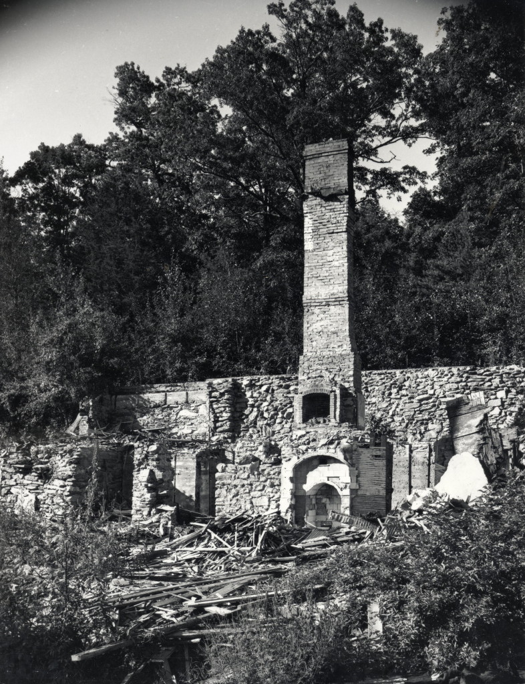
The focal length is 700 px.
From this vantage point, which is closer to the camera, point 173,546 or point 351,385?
point 173,546

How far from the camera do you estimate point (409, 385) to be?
18.1 meters

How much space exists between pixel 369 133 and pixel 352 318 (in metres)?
9.86

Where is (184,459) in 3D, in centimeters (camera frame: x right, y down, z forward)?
(-165, 250, 1489)

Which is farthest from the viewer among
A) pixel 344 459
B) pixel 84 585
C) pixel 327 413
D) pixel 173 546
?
pixel 327 413

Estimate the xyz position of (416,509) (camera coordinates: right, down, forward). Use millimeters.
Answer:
(2453, 2676, 11180)

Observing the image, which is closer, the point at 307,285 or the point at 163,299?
the point at 307,285

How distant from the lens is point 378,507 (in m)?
14.1

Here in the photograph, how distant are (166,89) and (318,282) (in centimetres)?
1571

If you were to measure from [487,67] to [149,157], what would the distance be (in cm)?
1353

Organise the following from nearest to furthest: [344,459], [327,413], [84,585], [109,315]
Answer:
[84,585] < [344,459] < [327,413] < [109,315]

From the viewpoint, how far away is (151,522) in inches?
510

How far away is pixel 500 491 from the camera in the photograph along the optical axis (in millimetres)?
9438

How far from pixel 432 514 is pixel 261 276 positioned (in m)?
16.1

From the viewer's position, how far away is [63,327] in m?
19.9

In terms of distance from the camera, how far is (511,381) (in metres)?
17.1

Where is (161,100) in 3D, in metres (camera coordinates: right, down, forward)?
(-4.06, -9.76, 28.36)

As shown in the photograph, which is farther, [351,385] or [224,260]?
[224,260]

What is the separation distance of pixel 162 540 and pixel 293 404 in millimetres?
6572

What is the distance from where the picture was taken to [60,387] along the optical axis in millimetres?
19422

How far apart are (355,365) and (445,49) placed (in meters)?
13.6

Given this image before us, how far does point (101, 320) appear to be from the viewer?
21109 mm

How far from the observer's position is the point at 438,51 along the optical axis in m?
24.3
